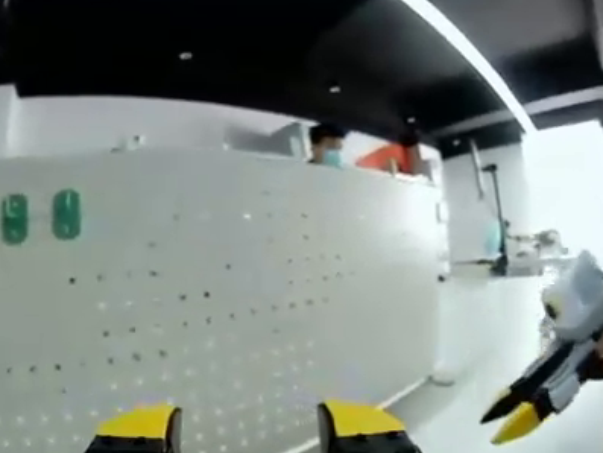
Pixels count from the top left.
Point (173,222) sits 29 cm from the camera.
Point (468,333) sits 78 cm from the camera.
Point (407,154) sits 489 cm from the camera.
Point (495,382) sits 47 cm from the camera.
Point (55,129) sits 203 cm from the camera.
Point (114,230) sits 25 cm from the camera.
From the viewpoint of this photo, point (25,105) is 186 cm away.
